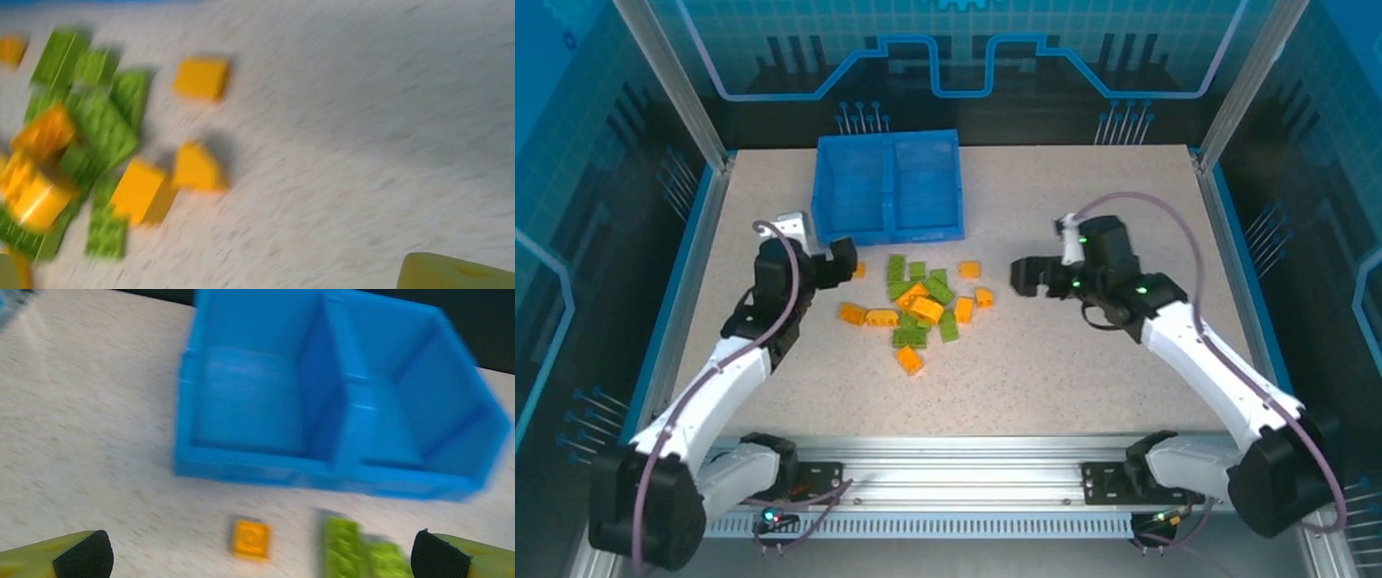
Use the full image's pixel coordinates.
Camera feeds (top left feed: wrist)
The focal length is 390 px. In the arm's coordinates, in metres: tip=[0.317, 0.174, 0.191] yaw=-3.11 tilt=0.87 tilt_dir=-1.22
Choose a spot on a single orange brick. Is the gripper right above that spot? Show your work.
Single orange brick: pixel (200, 76)
Where the gripper would land: (303, 271)
Error right in the image ≈ -0.063 m
Error up in the image ≈ 0.146 m
Image right, in the arm's axes = (cos(yaw), sin(yaw)) = (cos(-3.11), sin(-3.11)) = (-1.000, -0.032)
Image up, in the arm's axes = (-sin(yaw), cos(yaw)) = (0.032, -1.000)
Move = error right × image right + error up × image up = -0.063 × (-1.000, -0.032) + 0.146 × (0.032, -1.000) = (0.068, -0.144) m
Target = tip + move = (0.317, 0.174) + (0.068, -0.144) = (0.385, 0.030) m
Distance to move = √(0.068² + (-0.144)²) = 0.159 m
Lined up (within 0.02 m)? 0.159 ≥ 0.02, so no
